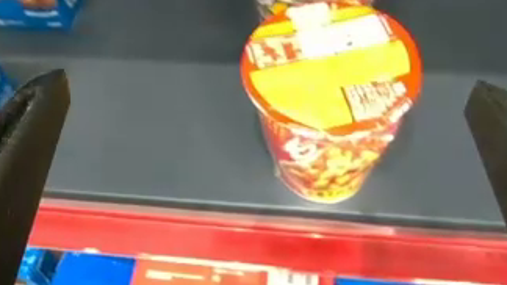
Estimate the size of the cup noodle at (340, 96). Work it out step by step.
True size ≈ 10.8 cm
Edge pixels: (305, 5), (370, 170)
Size in the image = √((370 − 305)² + (170 − 5)²) = 177 px
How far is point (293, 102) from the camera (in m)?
0.258
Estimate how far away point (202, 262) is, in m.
0.367
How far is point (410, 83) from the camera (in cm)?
26.1
